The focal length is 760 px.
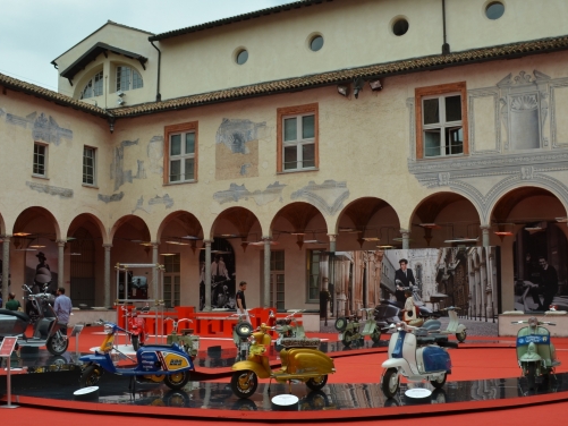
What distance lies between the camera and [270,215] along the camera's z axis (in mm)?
25086

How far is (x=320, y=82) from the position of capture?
77.9 feet

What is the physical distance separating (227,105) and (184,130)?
207 centimetres

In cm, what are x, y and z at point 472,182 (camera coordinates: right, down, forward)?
(545, -87, 2179)

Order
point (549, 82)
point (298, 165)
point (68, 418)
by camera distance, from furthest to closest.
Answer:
point (298, 165)
point (549, 82)
point (68, 418)

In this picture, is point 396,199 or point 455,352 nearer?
point 455,352

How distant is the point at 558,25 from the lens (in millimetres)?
23044

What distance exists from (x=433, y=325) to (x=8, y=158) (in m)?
15.5

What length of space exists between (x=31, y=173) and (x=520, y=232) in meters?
16.0

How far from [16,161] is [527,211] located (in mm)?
16466

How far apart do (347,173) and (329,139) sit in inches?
51.5

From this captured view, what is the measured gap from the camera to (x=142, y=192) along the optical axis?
27772mm

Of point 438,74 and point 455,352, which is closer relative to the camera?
point 455,352

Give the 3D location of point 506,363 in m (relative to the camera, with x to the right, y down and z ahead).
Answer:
(4.23, 2.86, 14.30)

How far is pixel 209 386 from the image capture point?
11.3 m

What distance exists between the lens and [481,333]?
2096 cm

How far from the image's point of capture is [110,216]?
2829 centimetres

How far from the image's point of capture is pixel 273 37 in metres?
28.0

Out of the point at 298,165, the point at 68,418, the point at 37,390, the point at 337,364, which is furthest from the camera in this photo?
the point at 298,165

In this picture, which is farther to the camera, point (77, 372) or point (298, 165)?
point (298, 165)

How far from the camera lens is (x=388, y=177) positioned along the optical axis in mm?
23011

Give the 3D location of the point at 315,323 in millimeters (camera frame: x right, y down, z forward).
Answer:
(1023, 3558, 24356)

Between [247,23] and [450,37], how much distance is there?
7989mm
